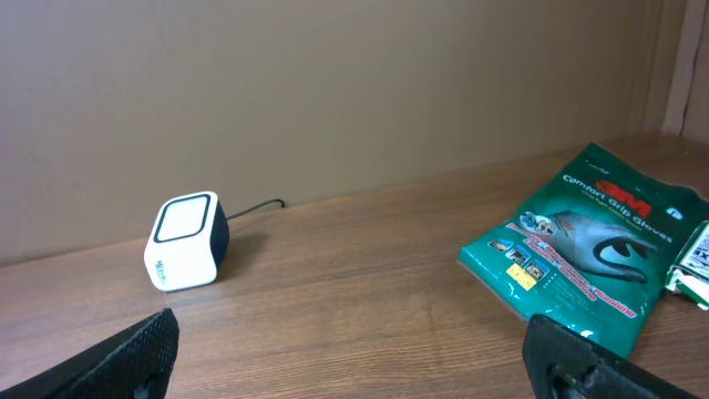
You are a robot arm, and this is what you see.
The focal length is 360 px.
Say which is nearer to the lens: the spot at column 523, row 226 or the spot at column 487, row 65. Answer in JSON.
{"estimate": "spot at column 523, row 226"}

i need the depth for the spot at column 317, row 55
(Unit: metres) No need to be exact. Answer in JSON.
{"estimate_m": 0.54}

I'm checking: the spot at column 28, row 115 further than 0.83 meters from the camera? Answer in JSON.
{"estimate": false}

